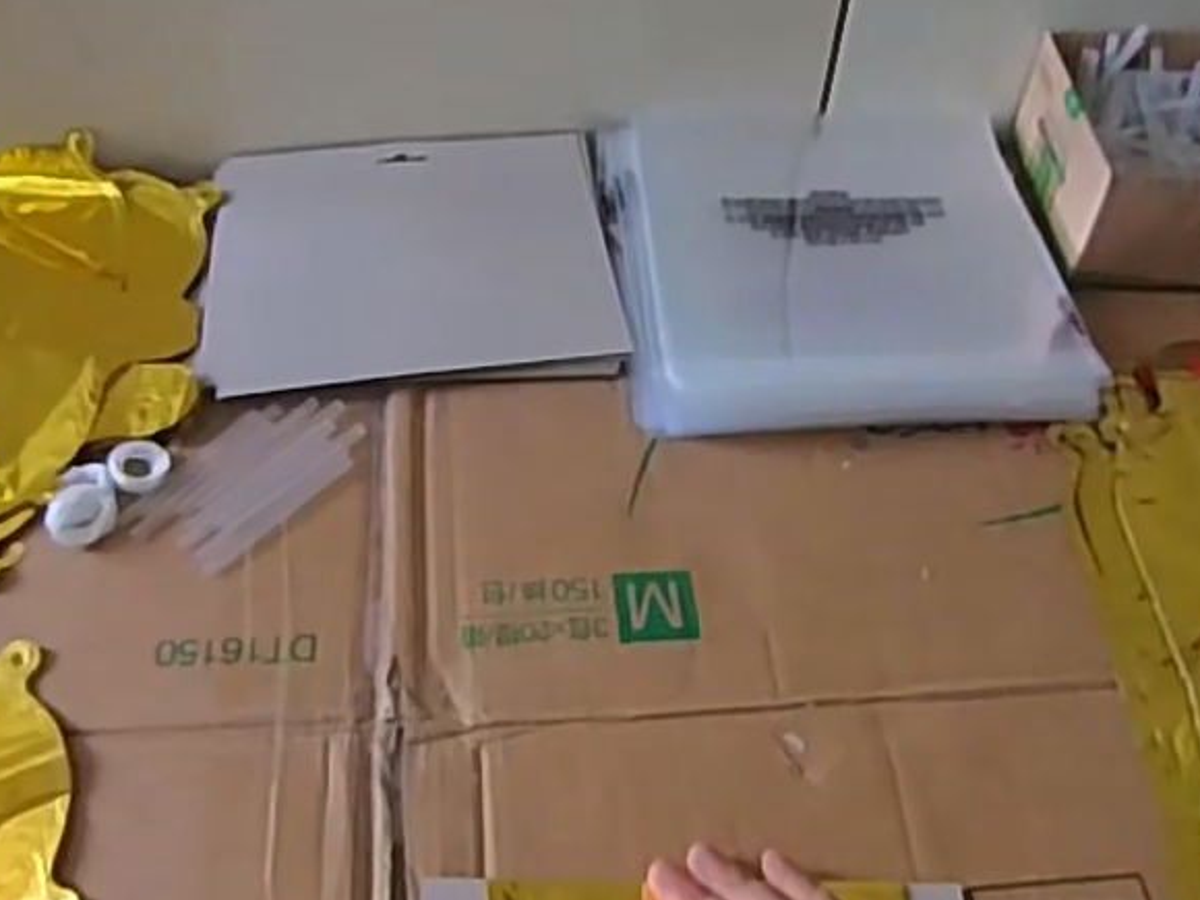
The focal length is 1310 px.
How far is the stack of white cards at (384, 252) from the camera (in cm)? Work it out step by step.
Edge pixels: (200, 293), (612, 260)
Actual span ~ 20.7 cm
Span in pixels = sqrt((612 - 200)**2 + (293 - 260)**2) = 413 px
Distance from the camera = focal length * actual span / span in pixels = 1310 * 20.7 / 413 = 65.7 cm
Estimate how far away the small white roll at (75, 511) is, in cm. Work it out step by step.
Edge pixels: (80, 464), (80, 549)
Actual span ~ 3.6 cm
Span in pixels = 549 - 464 = 85 px
Distance from the camera = focal length * actual span / span in pixels = 1310 * 3.6 / 85 = 55.5 cm
